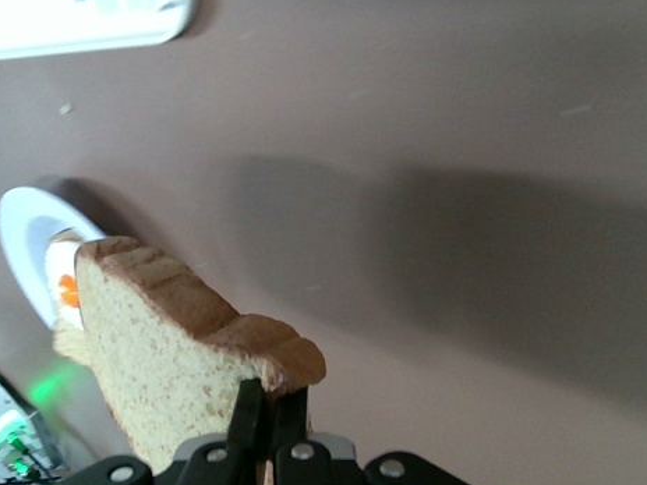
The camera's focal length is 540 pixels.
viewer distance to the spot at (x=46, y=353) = 71.9 cm.
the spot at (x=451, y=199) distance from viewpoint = 26.4 cm.
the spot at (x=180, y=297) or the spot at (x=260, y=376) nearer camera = The spot at (x=260, y=376).
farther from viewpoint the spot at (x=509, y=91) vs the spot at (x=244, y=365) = The spot at (x=509, y=91).
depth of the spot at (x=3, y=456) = 94.4 cm.
